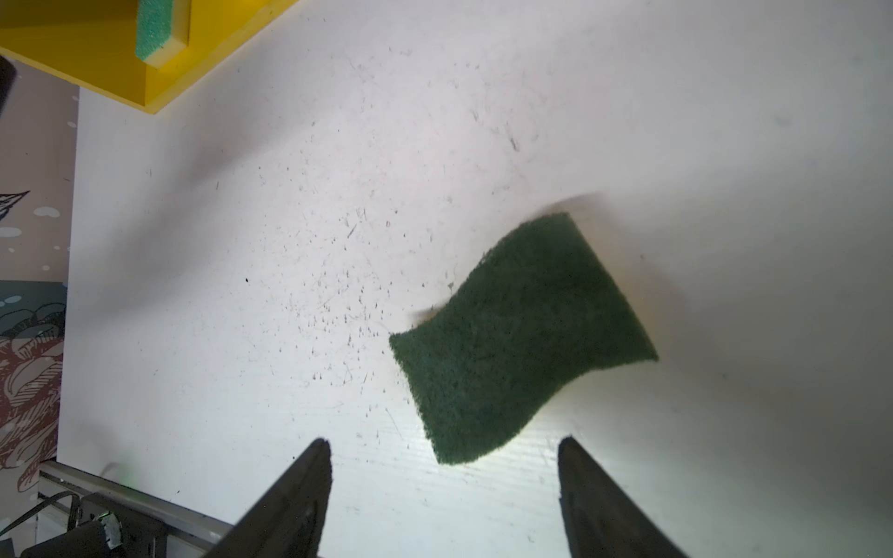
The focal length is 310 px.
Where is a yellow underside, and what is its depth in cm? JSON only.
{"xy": [522, 338], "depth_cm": 13.8}
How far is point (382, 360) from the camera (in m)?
0.20
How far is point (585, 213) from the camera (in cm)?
15.1
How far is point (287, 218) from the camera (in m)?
0.26
